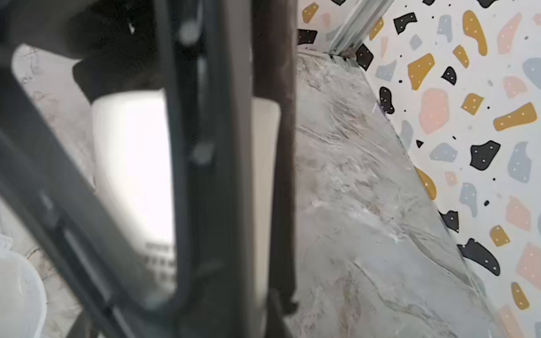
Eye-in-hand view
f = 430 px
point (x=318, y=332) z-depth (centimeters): 45.0
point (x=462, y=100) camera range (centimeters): 64.5
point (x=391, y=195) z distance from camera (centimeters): 61.9
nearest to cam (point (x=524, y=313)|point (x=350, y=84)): point (x=524, y=313)
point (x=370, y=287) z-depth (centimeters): 51.3
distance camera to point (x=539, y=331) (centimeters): 57.3
